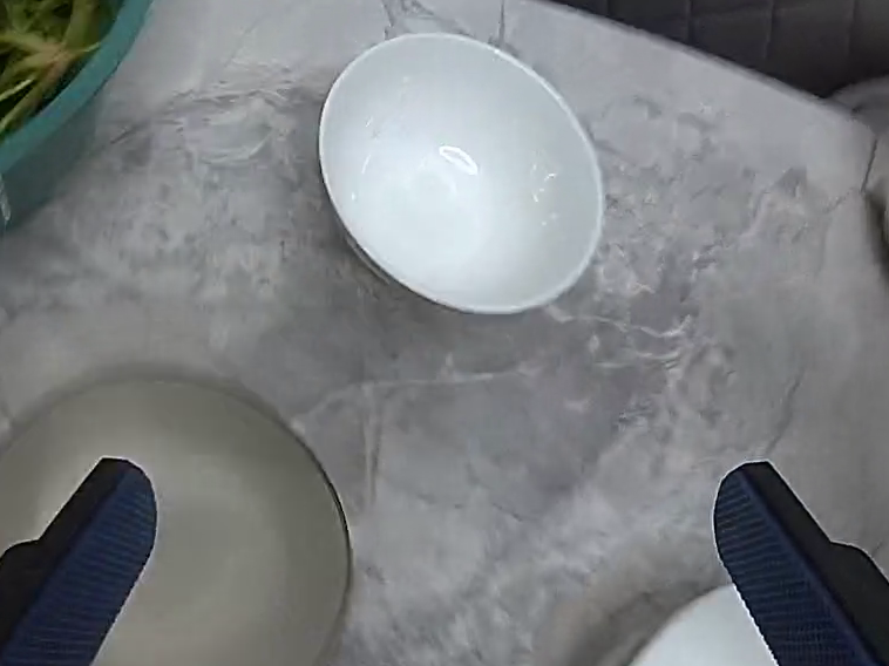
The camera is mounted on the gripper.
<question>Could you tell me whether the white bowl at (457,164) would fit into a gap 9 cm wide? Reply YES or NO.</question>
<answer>NO.</answer>
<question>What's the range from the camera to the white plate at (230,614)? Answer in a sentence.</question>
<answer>That's 20.8 cm.</answer>
